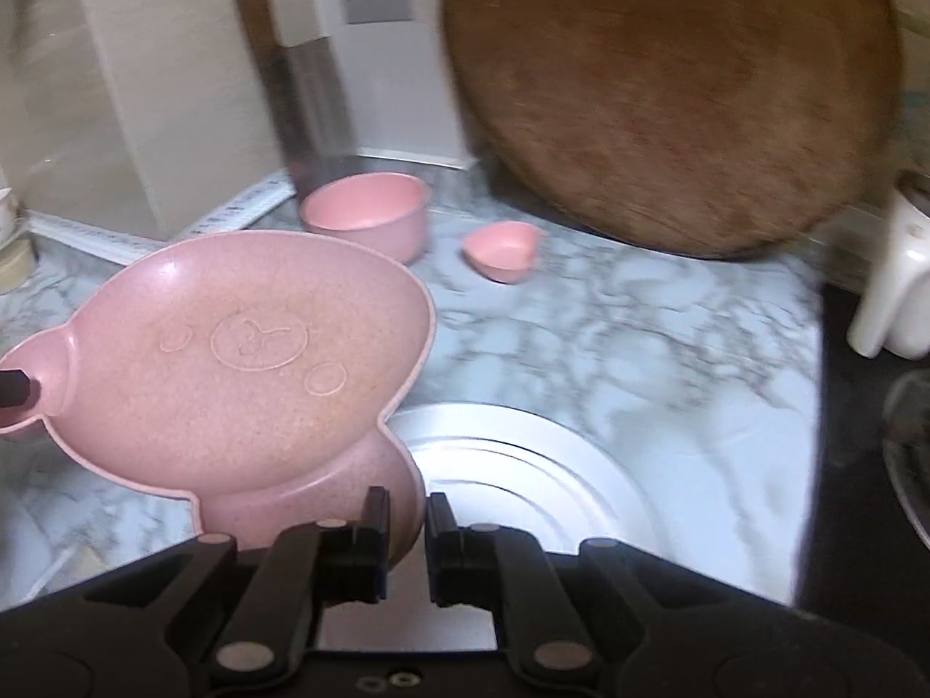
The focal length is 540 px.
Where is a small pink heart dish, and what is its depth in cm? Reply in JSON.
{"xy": [502, 249], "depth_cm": 46.1}
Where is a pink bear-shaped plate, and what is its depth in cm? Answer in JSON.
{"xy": [245, 361], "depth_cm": 23.3}
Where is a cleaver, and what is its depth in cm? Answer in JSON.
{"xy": [303, 93], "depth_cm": 46.2}
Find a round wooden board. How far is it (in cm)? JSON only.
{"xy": [672, 57], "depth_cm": 31.8}
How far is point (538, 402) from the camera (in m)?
0.343
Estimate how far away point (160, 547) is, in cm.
29.7
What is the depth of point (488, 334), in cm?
39.8
